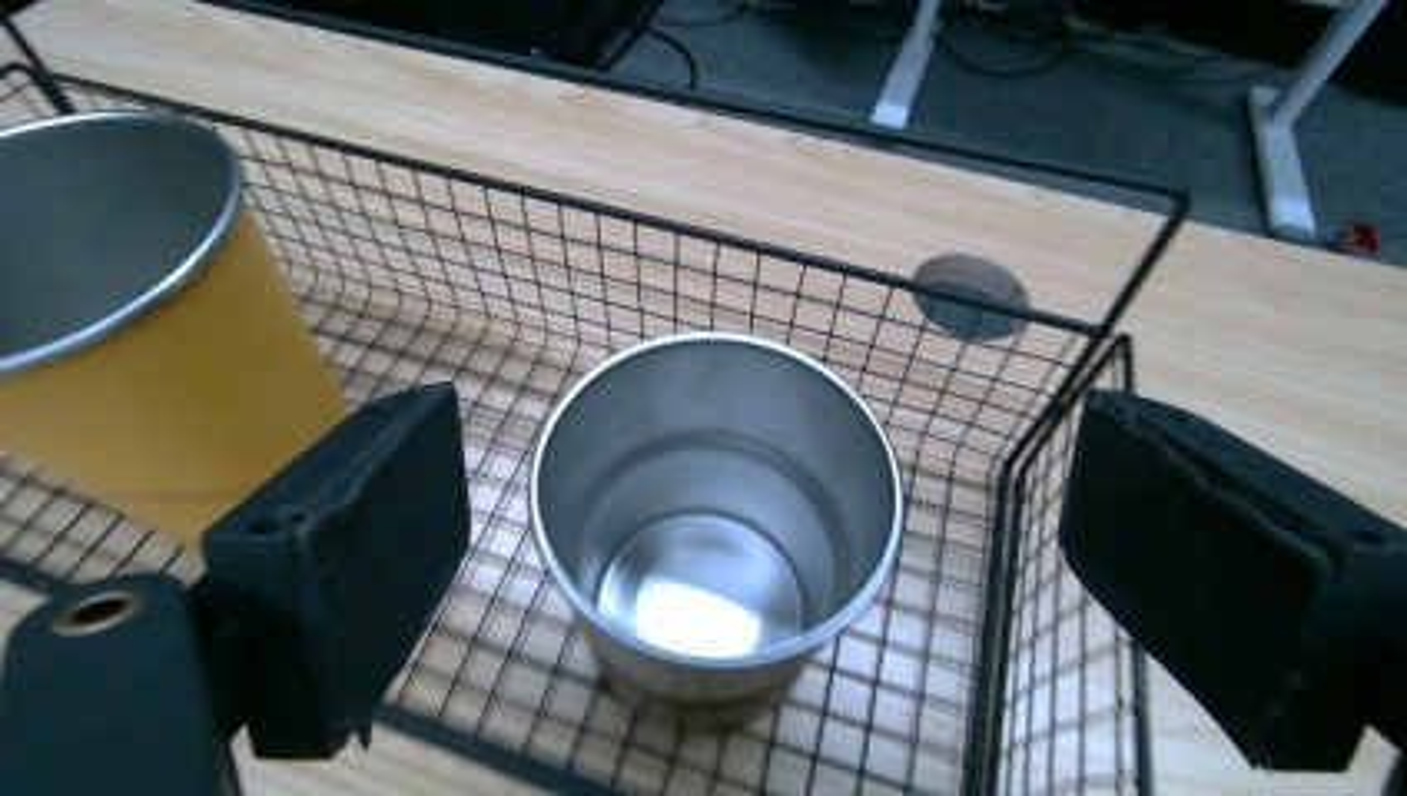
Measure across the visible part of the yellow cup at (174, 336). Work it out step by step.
Real size ≈ 10.8 cm
Edges: (174, 117), (174, 535)
Size in the image = 535 - 117 = 418 px
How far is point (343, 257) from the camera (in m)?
0.309
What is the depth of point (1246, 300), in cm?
30.7
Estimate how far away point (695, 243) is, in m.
0.320
